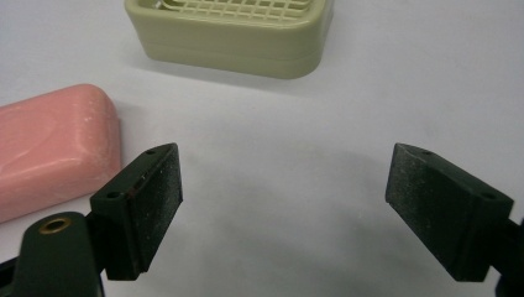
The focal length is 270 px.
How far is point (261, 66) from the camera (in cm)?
15.7
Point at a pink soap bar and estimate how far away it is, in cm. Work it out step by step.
Position in the image: (58, 126)
Opposite edges: (37, 97), (67, 199)
Apparent size = √((67 − 37)² + (199 − 97)²) = 106 px
Physical size ≈ 5.2 cm
Depth = focal length × physical size ÷ apparent size = 270 × 5.2 ÷ 106 = 13.2 cm
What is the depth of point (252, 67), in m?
0.160
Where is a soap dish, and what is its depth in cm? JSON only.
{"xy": [258, 37], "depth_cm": 14.2}
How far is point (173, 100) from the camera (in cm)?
16.0
